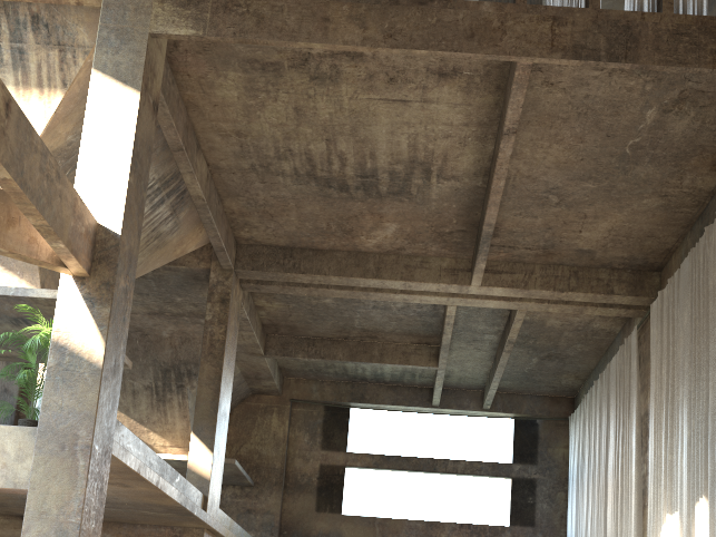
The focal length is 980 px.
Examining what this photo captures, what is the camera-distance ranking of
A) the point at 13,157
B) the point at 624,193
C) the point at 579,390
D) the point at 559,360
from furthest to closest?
the point at 579,390 > the point at 559,360 > the point at 624,193 > the point at 13,157

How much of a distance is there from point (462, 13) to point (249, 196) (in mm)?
6217

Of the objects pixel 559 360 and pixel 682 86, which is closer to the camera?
pixel 682 86

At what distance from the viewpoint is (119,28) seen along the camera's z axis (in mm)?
12366

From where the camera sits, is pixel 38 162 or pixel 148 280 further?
pixel 148 280

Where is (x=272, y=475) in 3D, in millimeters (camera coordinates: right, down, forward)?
(-2391, 5668, 26675)

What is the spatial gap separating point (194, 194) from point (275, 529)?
42.0 feet

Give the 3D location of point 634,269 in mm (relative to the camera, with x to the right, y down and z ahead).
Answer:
(5270, 7, 18774)

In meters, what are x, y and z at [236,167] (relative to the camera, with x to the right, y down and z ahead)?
(-1.95, -1.58, 16.47)

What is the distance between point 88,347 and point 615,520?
499 inches

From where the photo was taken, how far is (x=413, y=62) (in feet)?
43.9

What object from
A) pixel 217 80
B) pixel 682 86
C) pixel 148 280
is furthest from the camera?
pixel 148 280

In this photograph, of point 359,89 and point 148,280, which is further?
point 148,280

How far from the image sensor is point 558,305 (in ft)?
63.5

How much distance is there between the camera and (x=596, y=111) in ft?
46.0

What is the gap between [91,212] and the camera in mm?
11475

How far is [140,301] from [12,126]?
12.3 m

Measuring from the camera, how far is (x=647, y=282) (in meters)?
18.7

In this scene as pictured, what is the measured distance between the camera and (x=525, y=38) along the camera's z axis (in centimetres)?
1215

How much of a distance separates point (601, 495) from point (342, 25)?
13214 millimetres

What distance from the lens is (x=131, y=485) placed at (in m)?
13.2

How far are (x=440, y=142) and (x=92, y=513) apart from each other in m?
7.68

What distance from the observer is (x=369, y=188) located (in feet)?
54.9
